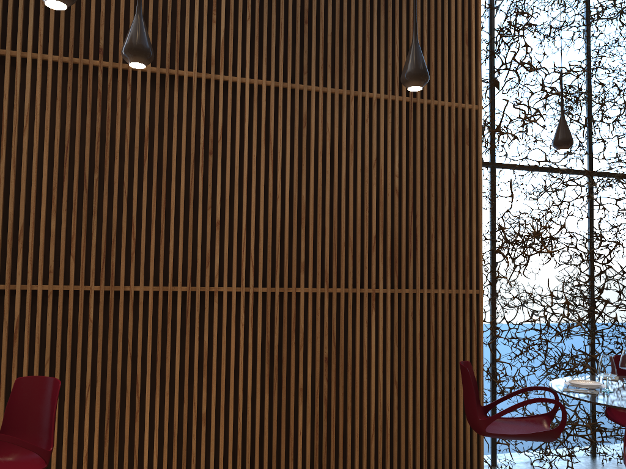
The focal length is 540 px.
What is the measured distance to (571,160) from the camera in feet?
21.3

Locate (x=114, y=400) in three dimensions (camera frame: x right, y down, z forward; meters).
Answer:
(-1.67, 1.28, 4.55)

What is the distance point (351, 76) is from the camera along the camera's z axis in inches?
207

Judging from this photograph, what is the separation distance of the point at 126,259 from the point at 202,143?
1.22 metres

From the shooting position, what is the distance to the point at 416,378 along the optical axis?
17.4ft

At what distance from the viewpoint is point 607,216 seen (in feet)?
21.7

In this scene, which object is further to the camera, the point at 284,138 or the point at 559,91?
the point at 559,91

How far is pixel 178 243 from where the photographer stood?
15.6 ft

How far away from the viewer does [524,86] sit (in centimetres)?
627

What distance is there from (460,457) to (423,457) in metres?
0.40

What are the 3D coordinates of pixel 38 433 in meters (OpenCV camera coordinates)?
(-1.99, 1.34, 3.94)

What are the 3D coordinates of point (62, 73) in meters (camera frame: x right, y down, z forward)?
(-2.12, -1.49, 4.59)

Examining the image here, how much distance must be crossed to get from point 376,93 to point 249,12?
1432mm

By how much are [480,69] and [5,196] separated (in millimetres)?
4675

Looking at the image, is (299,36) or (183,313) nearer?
(183,313)

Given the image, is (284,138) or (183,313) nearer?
(183,313)

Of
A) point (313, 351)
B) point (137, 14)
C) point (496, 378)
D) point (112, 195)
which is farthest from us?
point (496, 378)

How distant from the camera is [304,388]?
5.01 m

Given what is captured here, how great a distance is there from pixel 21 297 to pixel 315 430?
9.09 ft

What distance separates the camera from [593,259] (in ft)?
19.6

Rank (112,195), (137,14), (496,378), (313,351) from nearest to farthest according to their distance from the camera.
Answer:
(137,14) → (112,195) → (313,351) → (496,378)

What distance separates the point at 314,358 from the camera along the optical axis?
199 inches

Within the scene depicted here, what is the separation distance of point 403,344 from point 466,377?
682 millimetres
